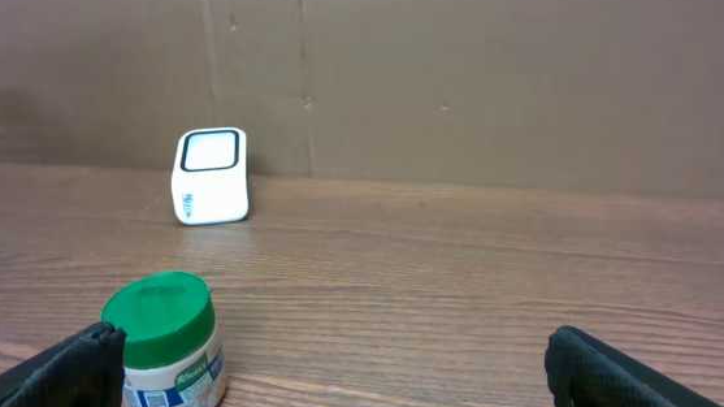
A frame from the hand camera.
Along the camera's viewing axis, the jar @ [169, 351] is 24.2 cm out.
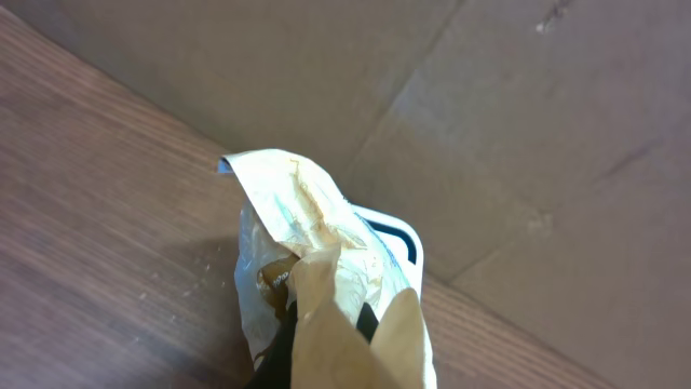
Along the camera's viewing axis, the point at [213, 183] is 30.3 cm out.
